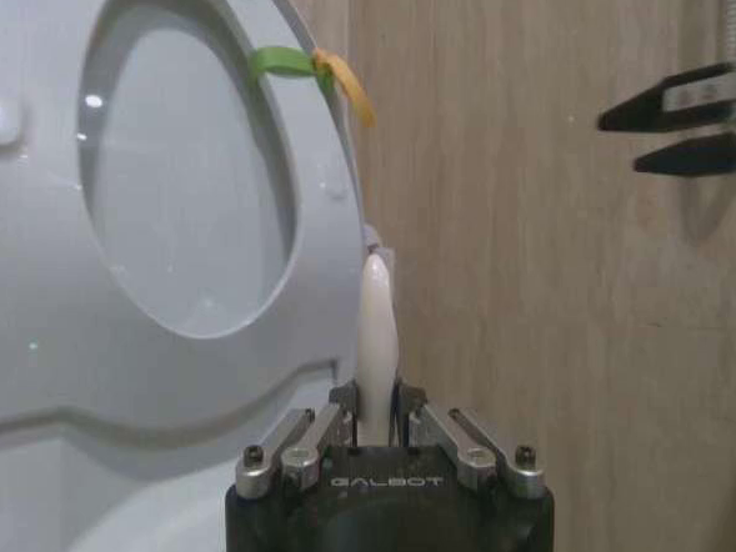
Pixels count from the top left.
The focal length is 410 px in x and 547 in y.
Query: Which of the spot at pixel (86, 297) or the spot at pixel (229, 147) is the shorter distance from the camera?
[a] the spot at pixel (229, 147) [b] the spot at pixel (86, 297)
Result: b
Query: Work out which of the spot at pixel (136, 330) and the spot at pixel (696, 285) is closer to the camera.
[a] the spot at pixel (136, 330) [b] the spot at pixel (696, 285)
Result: a
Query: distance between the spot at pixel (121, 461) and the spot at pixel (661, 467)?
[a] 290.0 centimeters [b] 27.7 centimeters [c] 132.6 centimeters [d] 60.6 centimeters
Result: d
